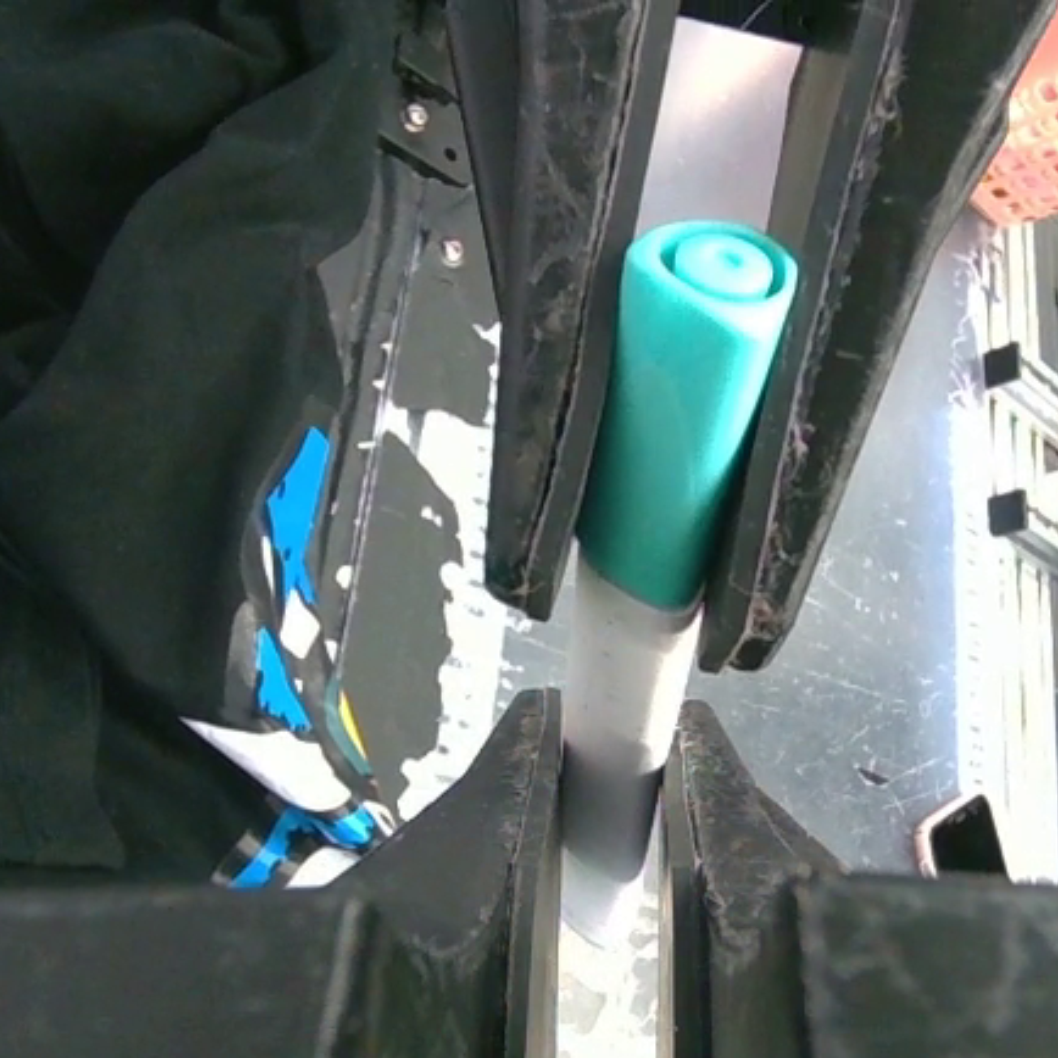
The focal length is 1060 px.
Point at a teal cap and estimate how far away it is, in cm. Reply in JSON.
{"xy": [705, 293], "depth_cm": 6.9}
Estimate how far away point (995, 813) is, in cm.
63.8
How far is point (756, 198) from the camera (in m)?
0.581
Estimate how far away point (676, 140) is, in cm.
54.5
